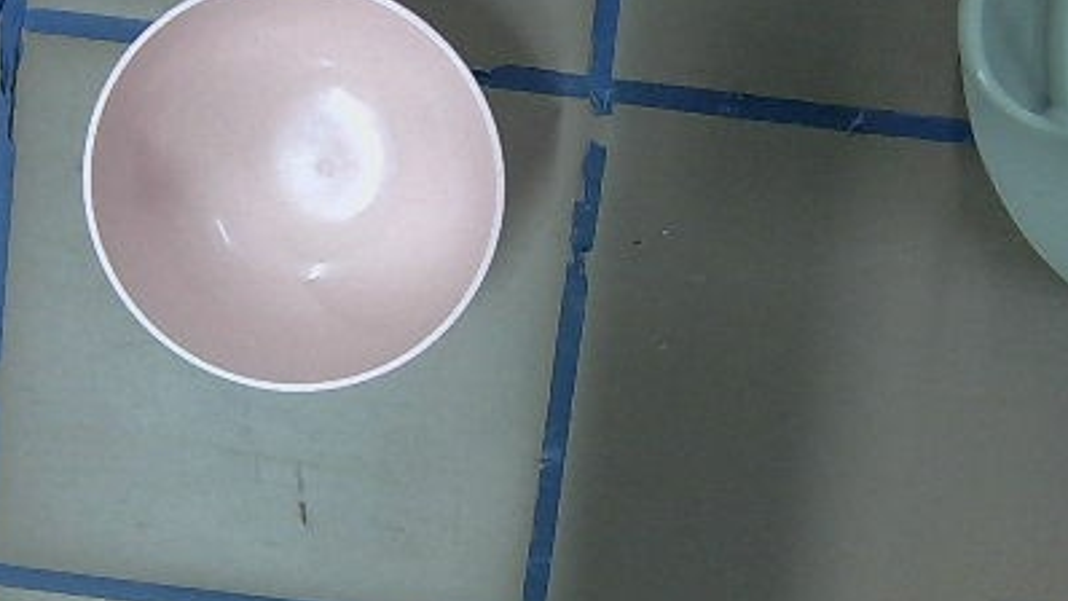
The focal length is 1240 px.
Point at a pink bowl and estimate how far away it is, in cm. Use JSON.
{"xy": [296, 156], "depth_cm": 49.8}
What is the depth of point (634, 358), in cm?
51.4
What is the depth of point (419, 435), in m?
0.52
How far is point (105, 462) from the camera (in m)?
0.52
